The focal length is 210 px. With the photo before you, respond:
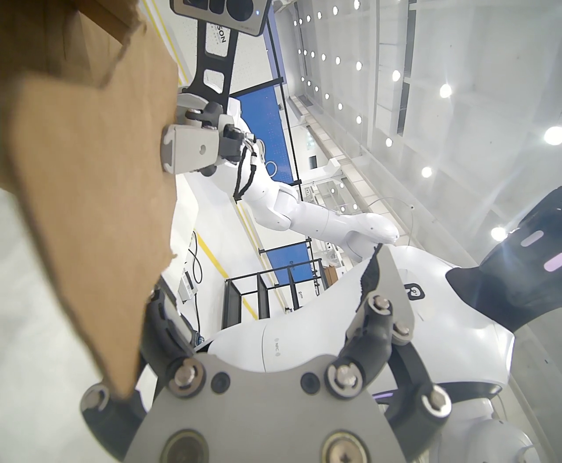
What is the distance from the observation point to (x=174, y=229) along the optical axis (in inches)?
21.50

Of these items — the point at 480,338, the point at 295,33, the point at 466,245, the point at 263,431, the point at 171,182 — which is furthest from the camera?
the point at 295,33

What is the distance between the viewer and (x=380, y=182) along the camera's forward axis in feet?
16.145

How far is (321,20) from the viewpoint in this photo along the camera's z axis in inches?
184.95

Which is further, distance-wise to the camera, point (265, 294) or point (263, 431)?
point (265, 294)

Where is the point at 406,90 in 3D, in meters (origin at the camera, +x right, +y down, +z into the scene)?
(2.465, -2.588, 3.561)

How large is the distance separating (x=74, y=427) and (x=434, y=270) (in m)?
0.577

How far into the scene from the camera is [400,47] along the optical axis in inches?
128.52

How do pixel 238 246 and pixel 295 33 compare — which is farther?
pixel 295 33

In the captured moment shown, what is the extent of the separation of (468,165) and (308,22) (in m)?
5.251

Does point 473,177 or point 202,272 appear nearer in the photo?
point 202,272

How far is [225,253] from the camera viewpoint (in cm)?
252.0

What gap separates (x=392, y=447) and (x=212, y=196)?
8.898 ft

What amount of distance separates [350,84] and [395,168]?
7.533 ft

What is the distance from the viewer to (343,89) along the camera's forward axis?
512.1cm

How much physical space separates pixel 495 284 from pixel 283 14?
733.4cm

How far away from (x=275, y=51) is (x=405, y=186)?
11.840 feet

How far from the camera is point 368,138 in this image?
487.2 centimetres

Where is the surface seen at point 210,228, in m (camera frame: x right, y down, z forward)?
(-0.636, -0.070, 2.304)

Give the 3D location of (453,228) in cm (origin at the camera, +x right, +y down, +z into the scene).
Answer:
(323.8, -11.3, 353.6)

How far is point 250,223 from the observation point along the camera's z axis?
12.666 ft

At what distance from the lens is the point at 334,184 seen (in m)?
5.668

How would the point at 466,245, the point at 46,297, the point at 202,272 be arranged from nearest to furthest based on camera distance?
1. the point at 46,297
2. the point at 202,272
3. the point at 466,245
